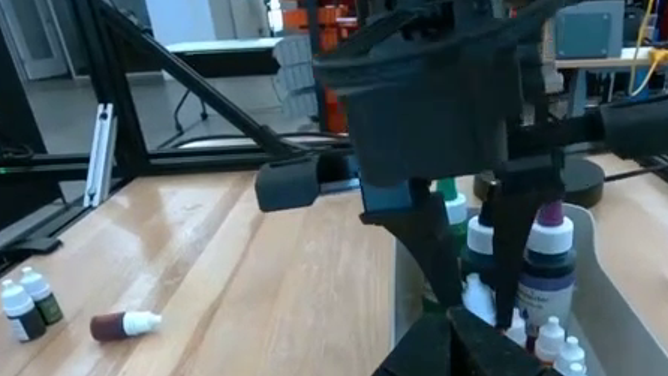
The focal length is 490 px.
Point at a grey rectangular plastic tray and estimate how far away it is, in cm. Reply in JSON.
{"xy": [628, 358], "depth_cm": 27.5}
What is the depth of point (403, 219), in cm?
21.4
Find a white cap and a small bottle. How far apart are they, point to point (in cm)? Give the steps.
White cap: at (143, 321), depth: about 36.4 cm
Small bottle: at (29, 328), depth: about 36.5 cm
Offset in the image plane: about 8.9 cm
Depth offset = 36.5 - 36.4 = 0.1 cm
Total distance = sqrt(offset in the image plane^2 + depth offset^2) = sqrt(8.9^2 + 0.1^2) = 8.9 cm
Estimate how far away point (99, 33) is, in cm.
61.5
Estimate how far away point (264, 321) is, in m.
0.38
